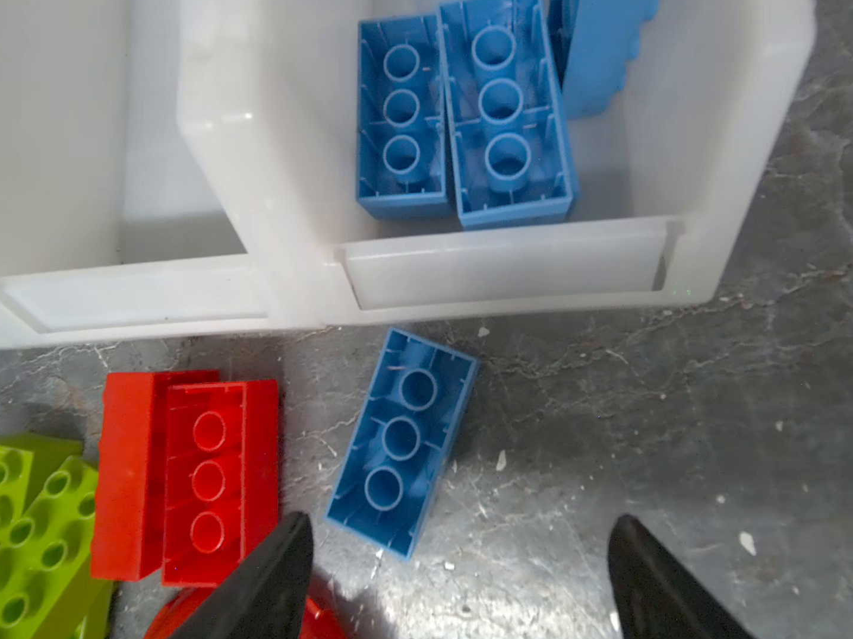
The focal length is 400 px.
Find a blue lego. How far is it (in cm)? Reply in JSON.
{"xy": [425, 377], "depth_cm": 13.6}
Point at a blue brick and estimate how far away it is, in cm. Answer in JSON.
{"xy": [401, 132], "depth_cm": 14.0}
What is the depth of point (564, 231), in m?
0.109
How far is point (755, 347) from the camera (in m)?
0.140
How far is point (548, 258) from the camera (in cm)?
11.2
